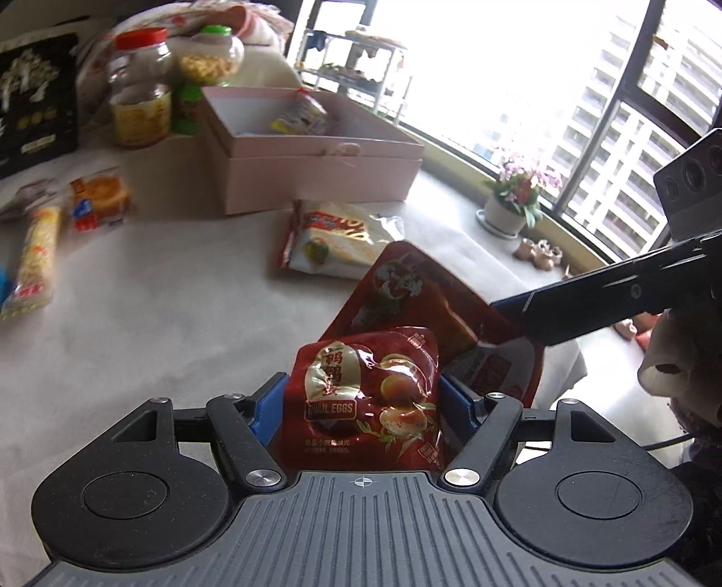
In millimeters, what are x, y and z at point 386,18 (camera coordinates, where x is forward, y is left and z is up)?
(2064, -203, 2302)

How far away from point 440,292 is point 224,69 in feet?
1.289

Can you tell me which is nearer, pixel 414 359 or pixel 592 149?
pixel 414 359

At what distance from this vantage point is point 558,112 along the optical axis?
5.765 feet

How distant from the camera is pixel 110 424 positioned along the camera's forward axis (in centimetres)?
12.1

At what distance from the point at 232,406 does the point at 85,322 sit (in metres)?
0.145

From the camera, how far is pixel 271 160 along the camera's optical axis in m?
0.246

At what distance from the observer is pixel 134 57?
242 millimetres

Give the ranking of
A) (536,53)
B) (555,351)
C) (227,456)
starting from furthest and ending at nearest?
1. (536,53)
2. (555,351)
3. (227,456)

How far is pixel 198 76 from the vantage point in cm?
31.4

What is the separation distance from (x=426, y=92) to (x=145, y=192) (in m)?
2.581

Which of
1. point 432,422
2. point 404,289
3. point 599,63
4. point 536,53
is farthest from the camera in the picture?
point 536,53

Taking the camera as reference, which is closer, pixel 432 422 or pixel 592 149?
pixel 432 422

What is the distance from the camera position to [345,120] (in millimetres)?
413

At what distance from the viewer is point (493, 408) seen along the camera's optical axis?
0.096 m

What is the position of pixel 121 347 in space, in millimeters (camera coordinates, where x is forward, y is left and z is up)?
(153, 134, -27)

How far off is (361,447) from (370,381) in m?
0.028

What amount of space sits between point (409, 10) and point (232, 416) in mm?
3020

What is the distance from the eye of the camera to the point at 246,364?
174mm

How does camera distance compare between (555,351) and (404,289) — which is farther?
(555,351)

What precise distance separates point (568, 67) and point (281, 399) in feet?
8.478

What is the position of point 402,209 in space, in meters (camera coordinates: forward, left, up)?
(0.349, -0.043, 0.095)

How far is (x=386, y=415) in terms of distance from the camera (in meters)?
0.124
